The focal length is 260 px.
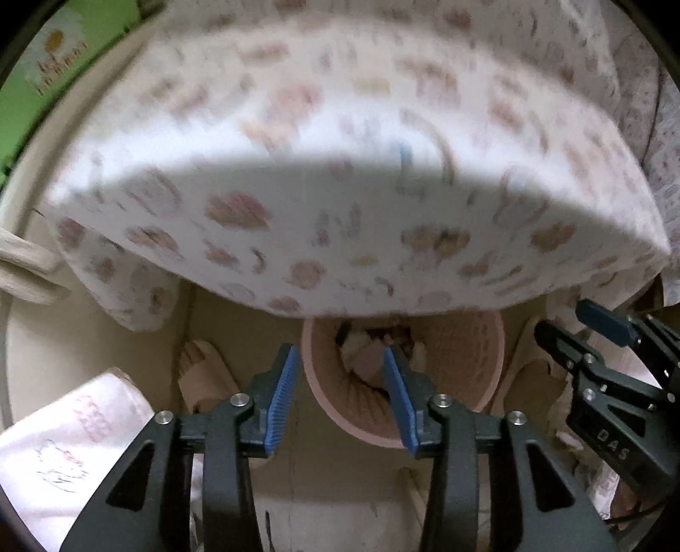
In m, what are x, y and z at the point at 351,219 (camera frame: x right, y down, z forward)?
(0.006, -0.029, 0.117)

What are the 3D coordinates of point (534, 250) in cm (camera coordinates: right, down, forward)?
(12.0, -2.0, 12.6)

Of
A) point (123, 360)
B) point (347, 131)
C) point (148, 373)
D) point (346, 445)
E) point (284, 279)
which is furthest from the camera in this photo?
point (346, 445)

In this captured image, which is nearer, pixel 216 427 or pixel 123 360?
pixel 216 427

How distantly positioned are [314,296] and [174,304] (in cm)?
24.3

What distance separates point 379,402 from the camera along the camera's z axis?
38.2 centimetres

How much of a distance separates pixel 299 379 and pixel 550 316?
45.0 centimetres

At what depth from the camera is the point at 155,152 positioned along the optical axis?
0.282ft

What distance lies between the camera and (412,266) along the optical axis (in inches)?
6.18

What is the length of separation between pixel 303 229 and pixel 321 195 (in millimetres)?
27

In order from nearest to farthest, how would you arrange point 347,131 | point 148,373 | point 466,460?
point 466,460 → point 347,131 → point 148,373

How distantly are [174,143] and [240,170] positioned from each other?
1.58 inches

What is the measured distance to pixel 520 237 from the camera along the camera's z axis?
117 mm

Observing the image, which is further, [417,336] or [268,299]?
[417,336]

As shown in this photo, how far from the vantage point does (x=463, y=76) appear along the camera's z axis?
11.1 cm

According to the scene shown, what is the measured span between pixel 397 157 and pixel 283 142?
0.140ft

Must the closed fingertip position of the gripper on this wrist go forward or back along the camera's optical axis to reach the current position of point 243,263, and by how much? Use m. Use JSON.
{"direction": "forward", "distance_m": 0.035}

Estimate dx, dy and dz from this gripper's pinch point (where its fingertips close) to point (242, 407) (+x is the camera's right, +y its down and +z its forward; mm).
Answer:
(-30, 5, -58)

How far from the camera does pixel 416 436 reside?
6.5 cm

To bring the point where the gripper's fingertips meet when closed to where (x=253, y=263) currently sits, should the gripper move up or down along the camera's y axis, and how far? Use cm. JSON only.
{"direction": "up", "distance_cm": 4.8}

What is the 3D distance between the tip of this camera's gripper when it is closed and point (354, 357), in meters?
0.35

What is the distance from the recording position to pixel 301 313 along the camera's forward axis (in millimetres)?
249

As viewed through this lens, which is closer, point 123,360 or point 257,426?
point 257,426

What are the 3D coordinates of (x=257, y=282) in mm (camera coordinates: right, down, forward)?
(-62, -1, 195)

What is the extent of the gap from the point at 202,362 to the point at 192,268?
1.076ft

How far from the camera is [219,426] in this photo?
2.46 inches

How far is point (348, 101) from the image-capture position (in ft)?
0.31
